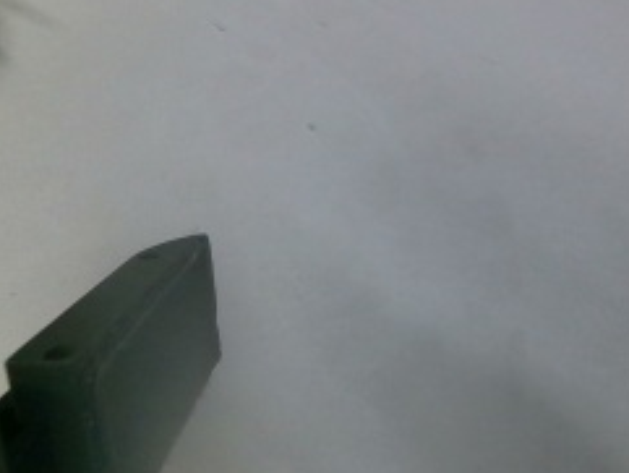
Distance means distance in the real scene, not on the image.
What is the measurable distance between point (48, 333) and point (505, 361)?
0.332 ft

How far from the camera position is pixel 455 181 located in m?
0.160

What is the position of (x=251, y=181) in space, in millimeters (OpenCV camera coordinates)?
(-17, -16, 166)

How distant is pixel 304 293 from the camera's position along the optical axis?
5.86 inches

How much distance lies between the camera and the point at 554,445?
124 mm

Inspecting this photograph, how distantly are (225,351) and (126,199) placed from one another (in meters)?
0.054

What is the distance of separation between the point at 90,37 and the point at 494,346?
164 millimetres

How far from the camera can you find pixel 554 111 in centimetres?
16.9

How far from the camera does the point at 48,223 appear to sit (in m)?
0.166

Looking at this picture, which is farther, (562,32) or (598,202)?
(562,32)

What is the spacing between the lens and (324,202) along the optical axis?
0.161 metres

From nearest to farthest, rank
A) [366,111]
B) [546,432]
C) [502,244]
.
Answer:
[546,432] → [502,244] → [366,111]

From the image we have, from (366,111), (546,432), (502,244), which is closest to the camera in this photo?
(546,432)

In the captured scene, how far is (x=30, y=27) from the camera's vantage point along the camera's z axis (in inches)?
8.05

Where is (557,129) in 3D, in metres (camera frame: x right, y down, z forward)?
(0.075, -0.033, 0.165)

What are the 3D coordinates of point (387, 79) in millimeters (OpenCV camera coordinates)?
(24, -50, 180)

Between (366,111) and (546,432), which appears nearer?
(546,432)

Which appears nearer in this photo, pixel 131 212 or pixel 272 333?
pixel 272 333

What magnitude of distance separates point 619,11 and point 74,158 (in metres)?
0.187

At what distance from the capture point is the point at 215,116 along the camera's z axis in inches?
7.04

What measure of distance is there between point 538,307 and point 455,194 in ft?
0.129

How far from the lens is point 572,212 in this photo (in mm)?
152
